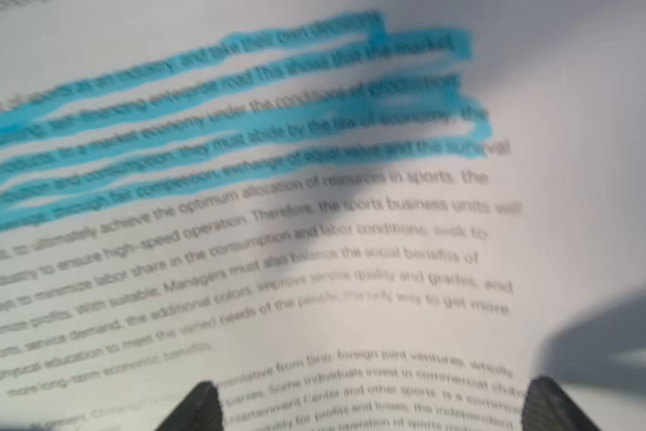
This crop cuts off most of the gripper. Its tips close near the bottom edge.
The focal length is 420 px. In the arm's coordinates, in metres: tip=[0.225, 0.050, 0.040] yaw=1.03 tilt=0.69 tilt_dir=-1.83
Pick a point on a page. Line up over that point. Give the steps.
Page: at (282, 110)
Going straight down, the gripper lands at: (421, 335)
Offset right in the image ≈ -0.034 m
Offset up in the image ≈ 0.053 m
Image right, in the arm's axes = (cos(yaw), sin(yaw)) = (cos(1.03), sin(1.03)) = (0.515, 0.857)
Image up, in the arm's axes = (-sin(yaw), cos(yaw)) = (-0.857, 0.515)
Move = offset right × image right + offset up × image up = -0.034 × (0.515, 0.857) + 0.053 × (-0.857, 0.515) = (-0.063, -0.002) m
Goal = tip + move = (0.225, 0.050) + (-0.063, -0.002) = (0.162, 0.048) m
Length of the move = √((-0.063)² + (-0.002)²) = 0.063 m
Lined up before moving (within 0.02 m)? 0.063 ≥ 0.02, so no
